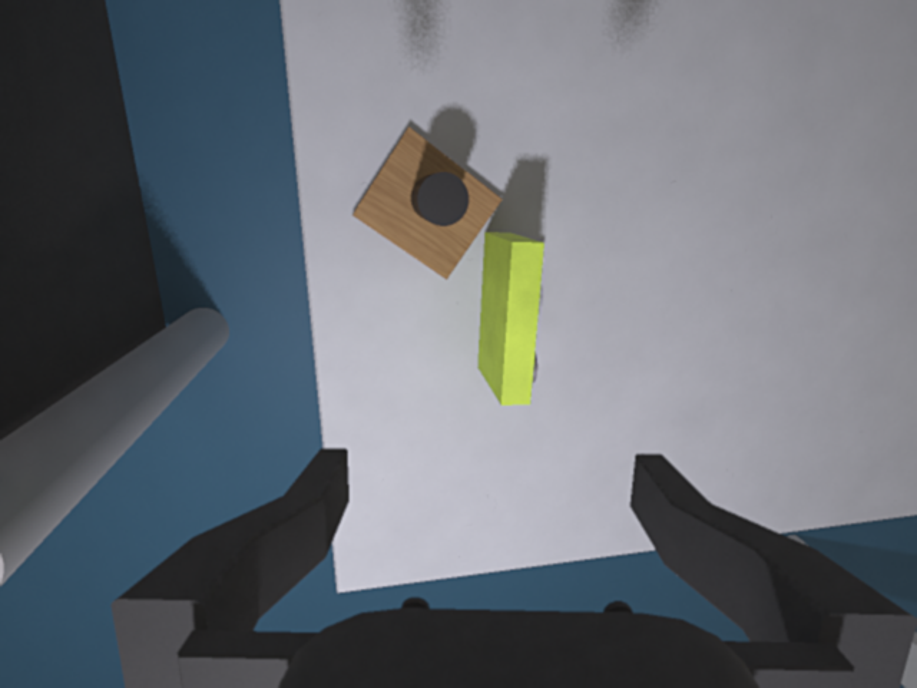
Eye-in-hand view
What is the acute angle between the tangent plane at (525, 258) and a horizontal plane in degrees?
0
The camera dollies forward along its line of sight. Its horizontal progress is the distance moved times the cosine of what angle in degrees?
70
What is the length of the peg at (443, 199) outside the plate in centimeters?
5.5
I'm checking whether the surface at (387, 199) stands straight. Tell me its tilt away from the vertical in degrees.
90
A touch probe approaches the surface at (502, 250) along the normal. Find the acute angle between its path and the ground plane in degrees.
0
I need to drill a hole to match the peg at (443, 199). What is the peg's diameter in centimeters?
3.3
